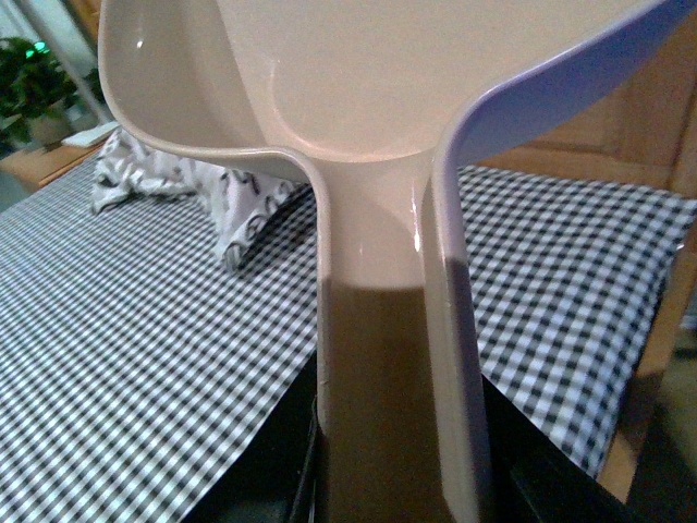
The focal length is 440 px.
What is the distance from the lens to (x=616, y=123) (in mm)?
537

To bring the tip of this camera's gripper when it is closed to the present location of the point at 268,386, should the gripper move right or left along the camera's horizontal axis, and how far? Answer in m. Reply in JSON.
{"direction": "left", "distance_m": 0.098}

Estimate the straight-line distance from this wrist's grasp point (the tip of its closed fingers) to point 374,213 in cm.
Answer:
3.5

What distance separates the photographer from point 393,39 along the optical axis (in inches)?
6.74

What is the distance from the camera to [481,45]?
15.5cm

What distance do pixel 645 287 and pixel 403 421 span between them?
0.48 meters

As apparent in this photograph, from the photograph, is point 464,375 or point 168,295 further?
point 168,295

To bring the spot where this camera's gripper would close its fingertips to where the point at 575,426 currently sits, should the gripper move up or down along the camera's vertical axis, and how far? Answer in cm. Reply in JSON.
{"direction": "down", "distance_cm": 11.5}

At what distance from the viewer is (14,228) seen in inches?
40.35

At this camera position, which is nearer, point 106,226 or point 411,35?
point 411,35

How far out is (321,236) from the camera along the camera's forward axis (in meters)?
0.09

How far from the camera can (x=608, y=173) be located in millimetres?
577

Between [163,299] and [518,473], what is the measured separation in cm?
67.1

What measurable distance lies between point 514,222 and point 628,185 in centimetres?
15.4

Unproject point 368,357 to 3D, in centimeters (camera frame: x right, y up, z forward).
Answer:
(0.4, -1.8, 8.7)

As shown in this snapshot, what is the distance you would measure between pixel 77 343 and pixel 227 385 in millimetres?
296

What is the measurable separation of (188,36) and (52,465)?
1.653ft

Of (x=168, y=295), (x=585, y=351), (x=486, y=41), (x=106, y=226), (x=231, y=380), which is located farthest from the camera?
(x=106, y=226)

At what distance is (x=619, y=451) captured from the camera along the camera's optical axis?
0.41 meters

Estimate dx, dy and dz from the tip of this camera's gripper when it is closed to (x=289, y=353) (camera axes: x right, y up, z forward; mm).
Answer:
(-79, -81, 413)

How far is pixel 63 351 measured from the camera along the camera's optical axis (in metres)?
0.63

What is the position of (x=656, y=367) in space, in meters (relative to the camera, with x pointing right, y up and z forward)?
(0.314, -0.103, 0.439)

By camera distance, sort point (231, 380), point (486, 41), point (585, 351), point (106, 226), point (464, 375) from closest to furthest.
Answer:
point (464, 375) → point (486, 41) → point (585, 351) → point (231, 380) → point (106, 226)

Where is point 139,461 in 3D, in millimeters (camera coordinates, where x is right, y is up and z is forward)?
(-221, -206, 457)

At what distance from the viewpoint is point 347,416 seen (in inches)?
3.03
